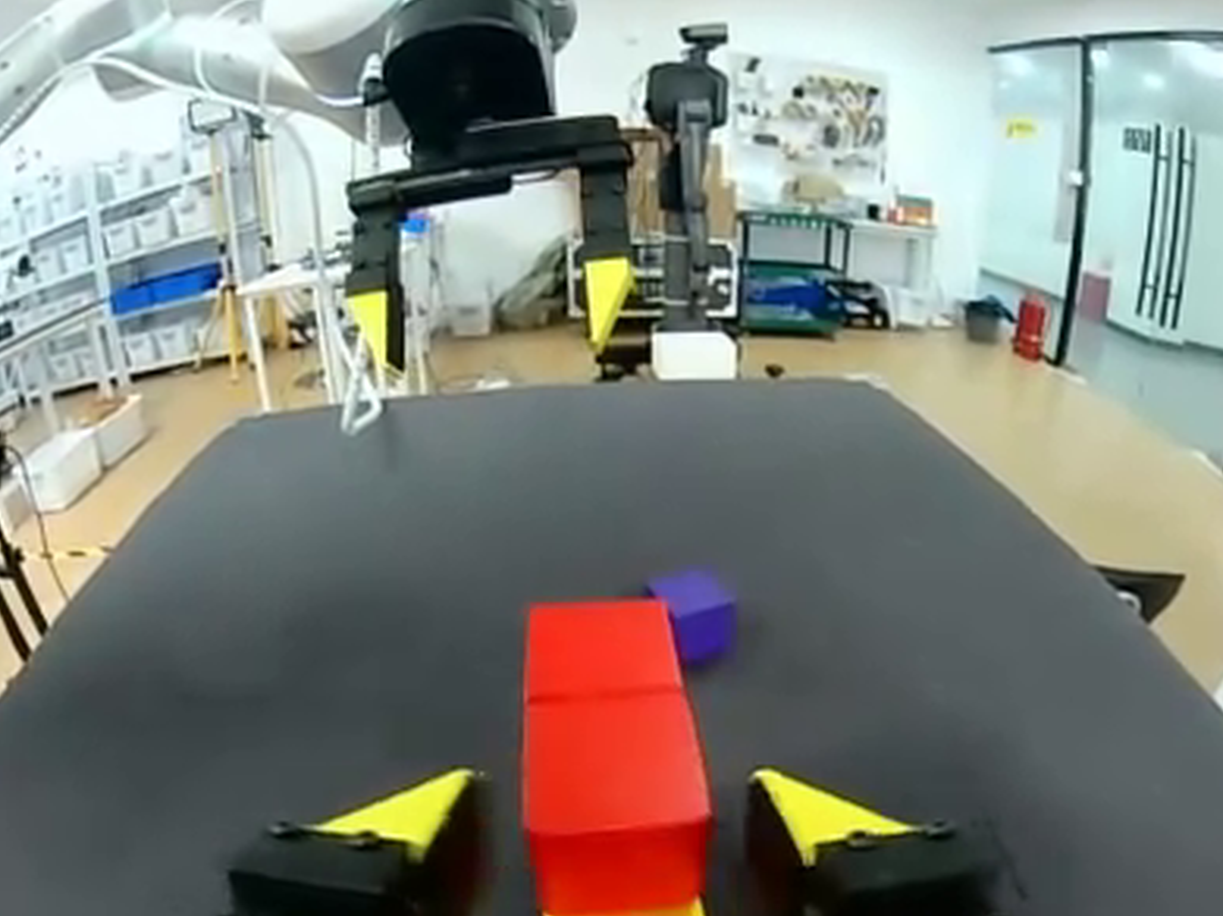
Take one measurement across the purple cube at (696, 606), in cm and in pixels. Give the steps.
True size ~ 4.2 cm
Edge pixels: (681, 571), (717, 655)
Apparent size = sqrt((717 - 681)**2 + (655 - 571)**2) = 91 px
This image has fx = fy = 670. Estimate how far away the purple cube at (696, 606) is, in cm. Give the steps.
Distance = focal length * true size / apparent size = 670 * 4.2 / 91 = 30.9 cm
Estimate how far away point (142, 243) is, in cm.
315.0
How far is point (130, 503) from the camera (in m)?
2.013
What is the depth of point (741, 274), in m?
3.803
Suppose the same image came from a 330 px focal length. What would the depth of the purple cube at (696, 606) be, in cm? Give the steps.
Distance = focal length * true size / apparent size = 330 * 4.2 / 91 = 15.2 cm
